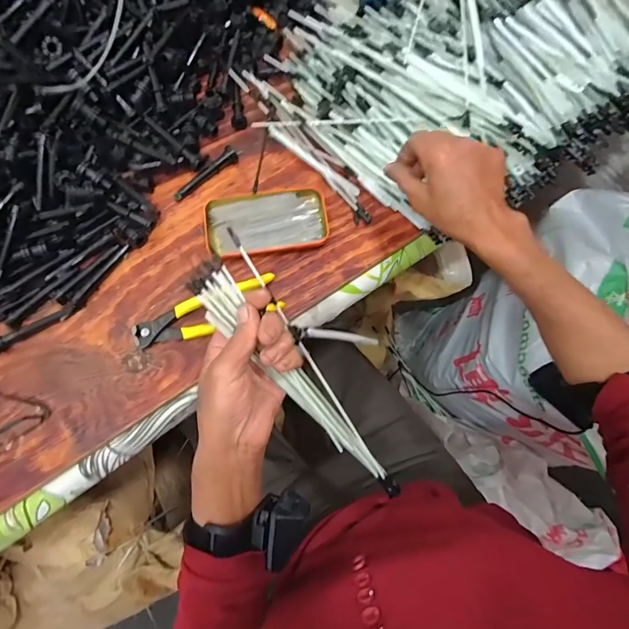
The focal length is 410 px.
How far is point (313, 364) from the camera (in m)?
0.378
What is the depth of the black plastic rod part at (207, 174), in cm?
51.7
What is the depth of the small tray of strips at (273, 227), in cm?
49.2
